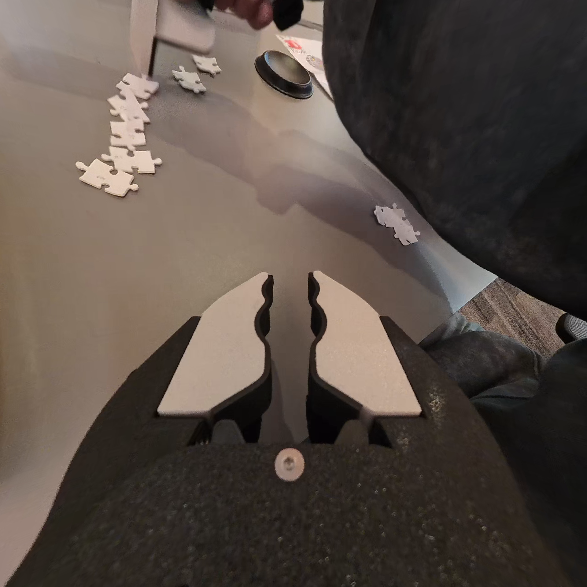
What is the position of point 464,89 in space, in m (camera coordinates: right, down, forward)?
(0.121, -0.144, 0.174)

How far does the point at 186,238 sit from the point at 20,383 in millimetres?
129

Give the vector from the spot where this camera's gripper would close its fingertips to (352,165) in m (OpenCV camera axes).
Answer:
(0.083, -0.167, 0.196)

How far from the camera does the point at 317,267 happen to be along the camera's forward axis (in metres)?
0.240

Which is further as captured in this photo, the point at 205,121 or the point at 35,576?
the point at 205,121

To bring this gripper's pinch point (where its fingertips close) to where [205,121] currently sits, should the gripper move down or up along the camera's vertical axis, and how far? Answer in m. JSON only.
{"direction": "up", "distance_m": 0.175}

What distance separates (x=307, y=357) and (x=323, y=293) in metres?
0.104

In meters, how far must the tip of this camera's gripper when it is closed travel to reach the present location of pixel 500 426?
0.256

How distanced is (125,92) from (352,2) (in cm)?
21.3

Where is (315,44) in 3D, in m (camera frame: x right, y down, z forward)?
(0.042, -0.464, 0.459)

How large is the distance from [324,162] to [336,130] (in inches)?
3.40

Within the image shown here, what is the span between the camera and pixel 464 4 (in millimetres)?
154

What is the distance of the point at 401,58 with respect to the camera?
7.31 inches

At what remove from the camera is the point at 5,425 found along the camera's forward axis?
12.2 centimetres

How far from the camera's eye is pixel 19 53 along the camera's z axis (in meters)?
0.211

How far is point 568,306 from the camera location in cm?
21.7

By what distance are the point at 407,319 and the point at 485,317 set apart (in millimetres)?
1611

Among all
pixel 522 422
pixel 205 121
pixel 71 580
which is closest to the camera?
pixel 71 580

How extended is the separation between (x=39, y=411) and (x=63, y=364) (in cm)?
2.4

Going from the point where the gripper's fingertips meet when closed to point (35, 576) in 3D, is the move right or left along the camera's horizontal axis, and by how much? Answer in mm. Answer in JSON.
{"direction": "left", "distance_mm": 40}

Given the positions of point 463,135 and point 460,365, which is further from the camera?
point 460,365

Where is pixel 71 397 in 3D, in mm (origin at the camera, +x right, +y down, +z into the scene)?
(-122, 57, 135)

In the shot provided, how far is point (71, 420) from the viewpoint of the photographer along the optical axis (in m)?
0.132

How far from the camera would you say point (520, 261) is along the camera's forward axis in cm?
21.8

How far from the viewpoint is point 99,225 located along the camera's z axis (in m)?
0.178

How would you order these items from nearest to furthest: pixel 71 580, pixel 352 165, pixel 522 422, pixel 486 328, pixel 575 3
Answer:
pixel 71 580
pixel 575 3
pixel 522 422
pixel 352 165
pixel 486 328

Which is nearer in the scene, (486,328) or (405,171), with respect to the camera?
(405,171)
